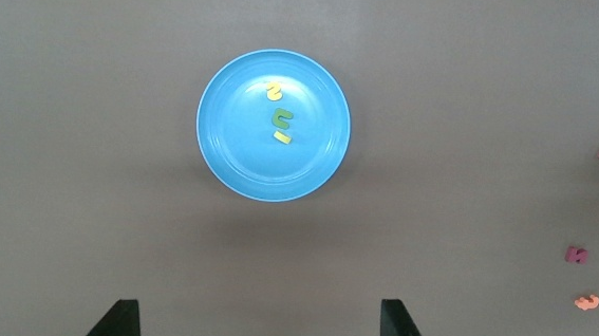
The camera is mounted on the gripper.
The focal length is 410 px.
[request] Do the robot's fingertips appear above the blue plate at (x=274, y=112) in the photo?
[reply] No.
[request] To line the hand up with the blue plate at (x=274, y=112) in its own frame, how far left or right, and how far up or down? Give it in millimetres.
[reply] It's 8 mm left and 83 mm up in the gripper's frame.
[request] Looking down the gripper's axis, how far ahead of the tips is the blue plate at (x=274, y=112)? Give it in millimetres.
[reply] That'd be 383 mm.
